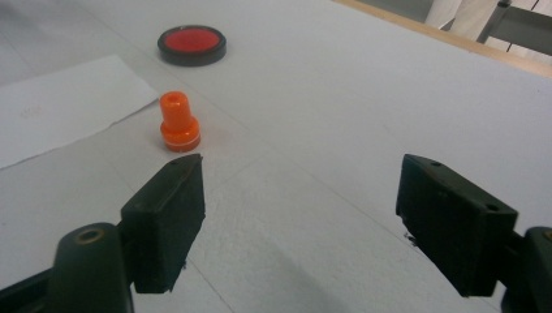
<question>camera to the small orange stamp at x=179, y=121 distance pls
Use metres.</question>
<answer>The camera is 0.186 m from the small orange stamp at x=179, y=121.</answer>
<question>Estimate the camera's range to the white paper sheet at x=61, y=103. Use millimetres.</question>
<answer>It's roughly 229 mm from the lens.</answer>
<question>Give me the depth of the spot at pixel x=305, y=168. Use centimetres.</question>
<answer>It's 19.7 cm away.</answer>
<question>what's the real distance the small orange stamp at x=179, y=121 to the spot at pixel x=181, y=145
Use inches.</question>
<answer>Roughly 0.7 in.</answer>
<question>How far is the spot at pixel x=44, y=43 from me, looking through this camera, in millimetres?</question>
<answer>Maybe 293 mm.</answer>
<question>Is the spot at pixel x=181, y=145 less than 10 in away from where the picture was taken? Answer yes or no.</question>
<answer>Yes.</answer>
